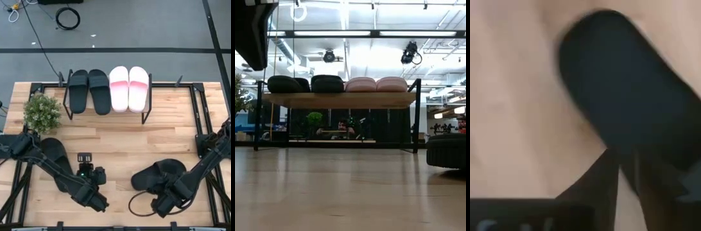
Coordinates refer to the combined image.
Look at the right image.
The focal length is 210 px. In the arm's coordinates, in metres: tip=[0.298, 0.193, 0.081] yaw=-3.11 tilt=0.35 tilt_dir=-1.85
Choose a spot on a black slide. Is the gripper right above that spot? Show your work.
Black slide: pixel (642, 103)
Spot straight below the gripper: (613, 136)
Gap right in the picture ≈ 0.025 m
Gap up in the picture ≈ 0.028 m
Picture right, in the arm's axes = (cos(yaw), sin(yaw)) = (cos(-3.11), sin(-3.11)) = (-1.000, -0.032)
Picture up, in the arm's axes = (-sin(yaw), cos(yaw)) = (0.032, -1.000)
Move = gap right × picture right + gap up × picture up = 0.025 × (-1.000, -0.032) + 0.028 × (0.032, -1.000) = (-0.024, -0.029) m
New position = tip + move = (0.298, 0.193) + (-0.024, -0.029) = (0.274, 0.164) m
Length of the move = √((-0.024)² + (-0.029)²) = 0.038 m
Lined up (within 0.02 m)? 0.038 ≥ 0.02, so no
